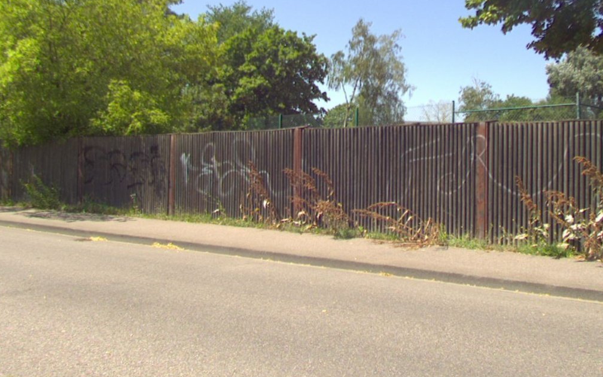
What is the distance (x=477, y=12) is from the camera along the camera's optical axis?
1587cm

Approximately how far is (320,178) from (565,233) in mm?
4716

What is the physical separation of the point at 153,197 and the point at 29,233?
2.99 meters

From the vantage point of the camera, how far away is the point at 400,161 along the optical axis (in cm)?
1095

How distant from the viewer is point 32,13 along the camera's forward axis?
15.6 meters

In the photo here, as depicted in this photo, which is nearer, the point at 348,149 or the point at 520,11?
the point at 348,149

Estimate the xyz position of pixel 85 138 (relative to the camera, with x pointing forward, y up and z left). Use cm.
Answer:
(1724, 141, 618)

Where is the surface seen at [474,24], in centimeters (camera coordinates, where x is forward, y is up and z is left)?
(1613, 443, -482)

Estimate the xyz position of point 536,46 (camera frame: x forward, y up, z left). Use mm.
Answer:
(16488, 3921, -6684)

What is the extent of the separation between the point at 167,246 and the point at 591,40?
495 inches

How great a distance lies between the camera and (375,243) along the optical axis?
33.6 feet

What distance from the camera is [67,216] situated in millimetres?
15992

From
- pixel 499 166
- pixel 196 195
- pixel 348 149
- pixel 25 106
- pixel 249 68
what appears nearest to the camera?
pixel 499 166

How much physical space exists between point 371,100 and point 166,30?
60.8 metres

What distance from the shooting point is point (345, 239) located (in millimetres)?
10934

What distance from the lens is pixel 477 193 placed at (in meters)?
10.1

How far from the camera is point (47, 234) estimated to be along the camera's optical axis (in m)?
13.6

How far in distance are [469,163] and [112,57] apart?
34.7ft

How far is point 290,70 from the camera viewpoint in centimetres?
6894

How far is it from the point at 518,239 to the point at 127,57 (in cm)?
1139

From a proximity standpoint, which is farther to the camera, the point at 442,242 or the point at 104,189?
the point at 104,189

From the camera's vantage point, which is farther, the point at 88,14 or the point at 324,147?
the point at 88,14

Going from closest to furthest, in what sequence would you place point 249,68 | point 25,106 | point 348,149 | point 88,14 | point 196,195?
point 348,149 < point 196,195 < point 25,106 < point 88,14 < point 249,68
